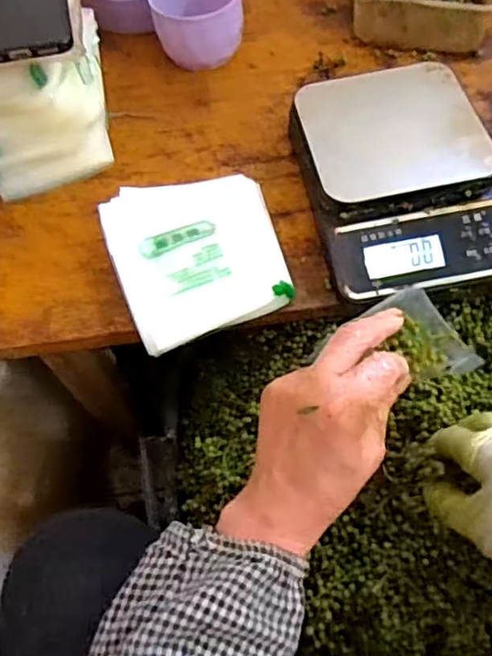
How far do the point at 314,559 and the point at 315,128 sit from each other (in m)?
0.34

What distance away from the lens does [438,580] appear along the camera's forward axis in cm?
41.6

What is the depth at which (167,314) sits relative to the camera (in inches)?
18.55

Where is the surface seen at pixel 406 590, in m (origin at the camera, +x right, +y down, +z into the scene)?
(0.107, 0.176, 0.419)

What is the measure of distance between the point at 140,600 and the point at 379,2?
0.57 m

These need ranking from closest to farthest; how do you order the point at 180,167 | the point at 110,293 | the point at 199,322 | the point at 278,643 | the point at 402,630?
the point at 278,643 → the point at 402,630 → the point at 199,322 → the point at 110,293 → the point at 180,167

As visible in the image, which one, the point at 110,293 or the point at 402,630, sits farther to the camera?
the point at 110,293

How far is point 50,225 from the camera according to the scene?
22.32 inches

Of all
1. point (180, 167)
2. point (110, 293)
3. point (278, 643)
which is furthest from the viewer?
point (180, 167)

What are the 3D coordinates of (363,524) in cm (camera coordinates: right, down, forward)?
(8.3, 13.8, 44.0)

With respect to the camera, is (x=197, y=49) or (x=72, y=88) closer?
(x=72, y=88)

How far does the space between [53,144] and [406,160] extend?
303 millimetres

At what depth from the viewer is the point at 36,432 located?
0.62m

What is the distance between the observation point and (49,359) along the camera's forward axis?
61.8 cm

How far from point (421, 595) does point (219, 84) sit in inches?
20.07

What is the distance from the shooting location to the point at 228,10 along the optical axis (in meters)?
0.62

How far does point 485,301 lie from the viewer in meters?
0.56

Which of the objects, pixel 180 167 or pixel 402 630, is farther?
pixel 180 167

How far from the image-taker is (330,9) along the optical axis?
693mm

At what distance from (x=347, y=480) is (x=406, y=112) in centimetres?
34.5

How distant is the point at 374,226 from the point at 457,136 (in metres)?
0.11

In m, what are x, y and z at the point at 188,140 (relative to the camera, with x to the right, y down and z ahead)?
(-0.057, -0.184, 0.609)

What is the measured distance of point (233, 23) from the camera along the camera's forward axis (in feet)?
2.06
